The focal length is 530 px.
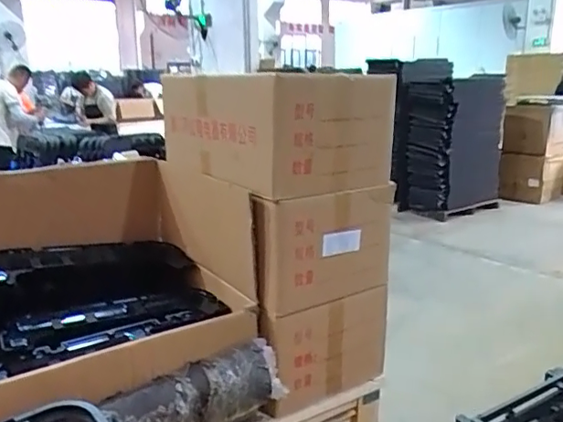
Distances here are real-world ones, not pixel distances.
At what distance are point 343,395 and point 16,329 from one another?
771 mm

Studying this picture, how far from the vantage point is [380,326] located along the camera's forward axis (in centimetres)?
133.2

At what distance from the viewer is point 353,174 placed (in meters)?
1.186

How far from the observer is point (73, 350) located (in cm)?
109.8

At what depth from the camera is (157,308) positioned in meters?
1.261

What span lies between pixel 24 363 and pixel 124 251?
1.407ft

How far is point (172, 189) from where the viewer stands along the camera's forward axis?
145.8 centimetres

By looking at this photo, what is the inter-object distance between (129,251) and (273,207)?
49.0 centimetres

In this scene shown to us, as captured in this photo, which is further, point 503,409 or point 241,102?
point 503,409

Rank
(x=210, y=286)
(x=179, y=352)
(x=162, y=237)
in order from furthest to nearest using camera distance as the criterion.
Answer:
(x=162, y=237)
(x=210, y=286)
(x=179, y=352)

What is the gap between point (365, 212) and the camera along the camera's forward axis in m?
1.224

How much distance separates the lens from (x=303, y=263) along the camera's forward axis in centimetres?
116.3

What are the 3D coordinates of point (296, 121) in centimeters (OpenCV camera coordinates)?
(3.2, -18.7, 111.1)

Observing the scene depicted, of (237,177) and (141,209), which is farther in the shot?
(141,209)

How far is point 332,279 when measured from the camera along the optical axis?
3.964 ft

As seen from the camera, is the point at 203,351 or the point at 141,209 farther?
the point at 141,209

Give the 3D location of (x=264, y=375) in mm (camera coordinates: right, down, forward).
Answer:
(-36, 348, 1113)

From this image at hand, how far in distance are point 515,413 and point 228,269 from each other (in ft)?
3.370

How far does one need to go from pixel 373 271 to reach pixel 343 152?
0.311m

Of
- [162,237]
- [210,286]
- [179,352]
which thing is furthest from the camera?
[162,237]

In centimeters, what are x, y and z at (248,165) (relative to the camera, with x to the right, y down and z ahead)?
(-7.2, -9.7, 113.5)

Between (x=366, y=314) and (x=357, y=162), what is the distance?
387 millimetres

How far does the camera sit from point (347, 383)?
51.64 inches
